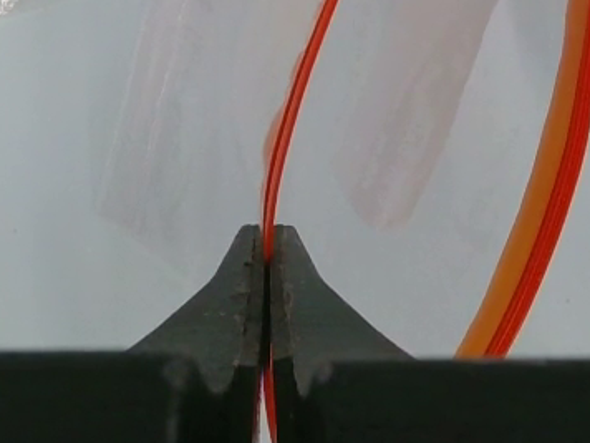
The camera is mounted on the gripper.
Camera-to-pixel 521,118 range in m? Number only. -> 0.338
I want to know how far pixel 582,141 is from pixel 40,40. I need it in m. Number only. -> 0.309
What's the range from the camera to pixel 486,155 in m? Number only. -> 0.338
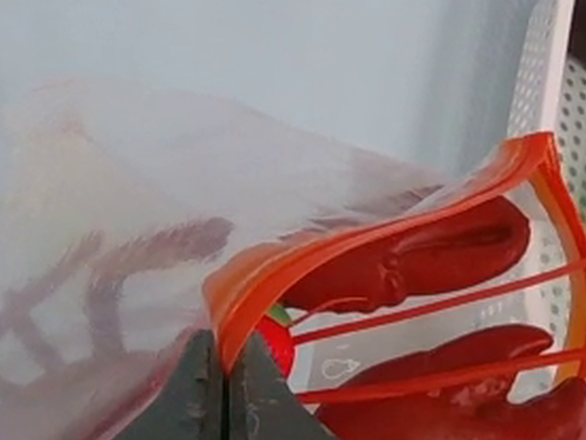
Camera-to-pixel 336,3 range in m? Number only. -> 0.528
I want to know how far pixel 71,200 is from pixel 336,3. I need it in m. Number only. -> 0.218
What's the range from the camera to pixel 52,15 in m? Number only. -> 0.458
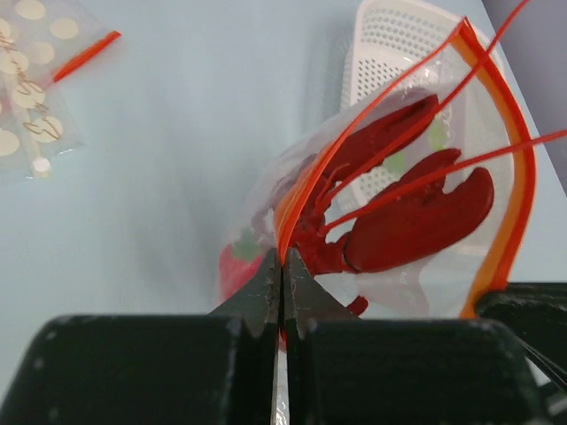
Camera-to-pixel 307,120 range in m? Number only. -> 0.473
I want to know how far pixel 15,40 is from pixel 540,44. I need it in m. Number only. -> 0.817
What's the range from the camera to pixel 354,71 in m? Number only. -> 0.412
